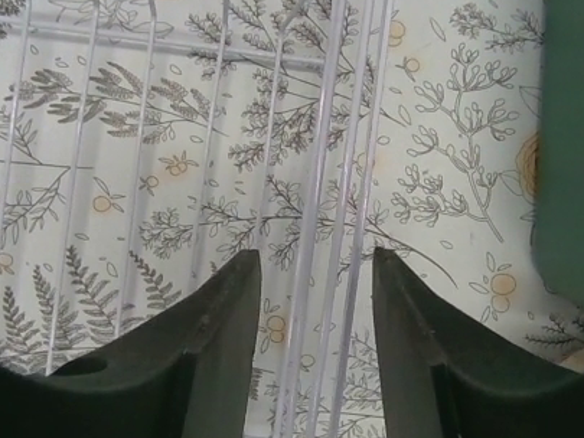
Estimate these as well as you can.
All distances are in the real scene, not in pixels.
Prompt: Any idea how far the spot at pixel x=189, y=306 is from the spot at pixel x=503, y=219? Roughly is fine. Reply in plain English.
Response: approx 22 centimeters

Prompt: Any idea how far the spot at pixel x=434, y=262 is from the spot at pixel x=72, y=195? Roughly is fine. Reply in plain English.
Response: approx 19 centimeters

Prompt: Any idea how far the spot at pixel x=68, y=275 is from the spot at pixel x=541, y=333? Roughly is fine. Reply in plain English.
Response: approx 24 centimeters

